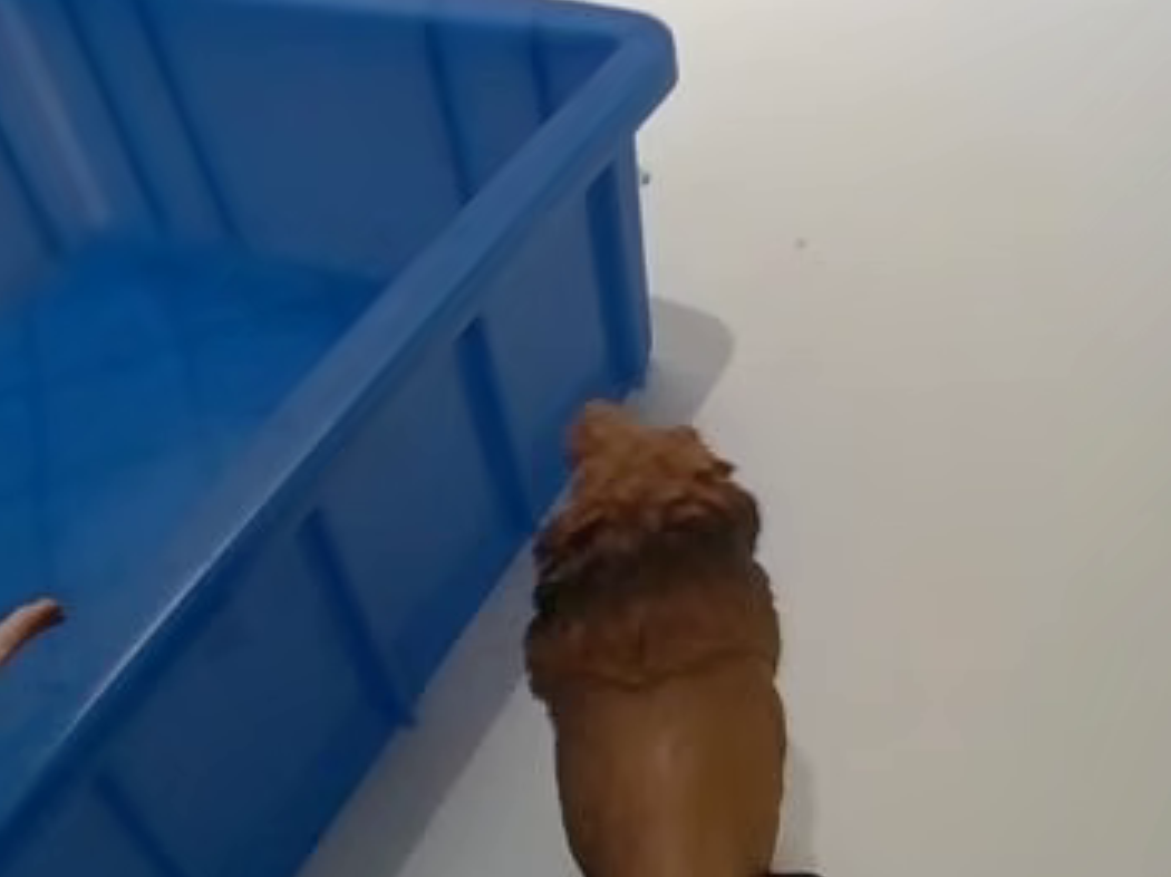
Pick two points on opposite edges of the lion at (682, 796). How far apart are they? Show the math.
Physical size ~ 2.8 cm
Edges: (561, 804), (785, 790)
Size in the image = sqrt((785 - 561)**2 + (804 - 790)**2) = 224 px
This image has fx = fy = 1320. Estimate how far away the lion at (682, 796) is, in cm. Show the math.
Distance = focal length * physical size / size in the image = 1320 * 2.8 / 224 = 16.5 cm
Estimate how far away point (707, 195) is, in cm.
33.0
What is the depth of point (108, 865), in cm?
16.4
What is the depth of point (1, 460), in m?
0.280
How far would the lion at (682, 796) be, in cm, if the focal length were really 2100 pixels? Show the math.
Distance = focal length * physical size / size in the image = 2100 * 2.8 / 224 = 26.2 cm
